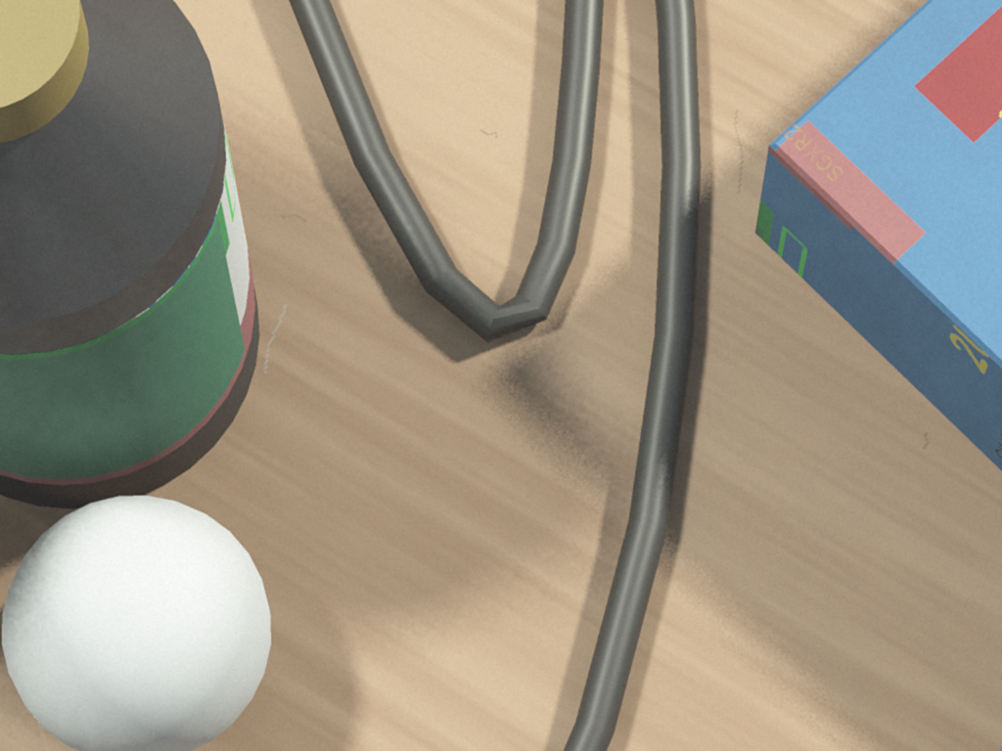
- please estimate depth for the ball at (136, 627)
[A] 66.6 cm
[B] 40.4 cm
- A
- please estimate depth for pixel (66, 158)
[A] 127.8 cm
[B] 60.7 cm
[C] 28.8 cm
- B
- please estimate depth for pixel (159, 334)
[A] 310.5 cm
[B] 29.8 cm
[C] 142.2 cm
[D] 65.1 cm
- D
- please estimate depth for pixel (310, 576)
[A] 46.0 cm
[B] 71.4 cm
- B
- please estimate depth for pixel (192, 521)
[A] 32.2 cm
[B] 68.0 cm
[C] 15.3 cm
[D] 7.2 cm
- B
- please estimate depth for pixel (146, 6)
[A] 36.6 cm
[B] 62.8 cm
[C] 107.8 cm
- B
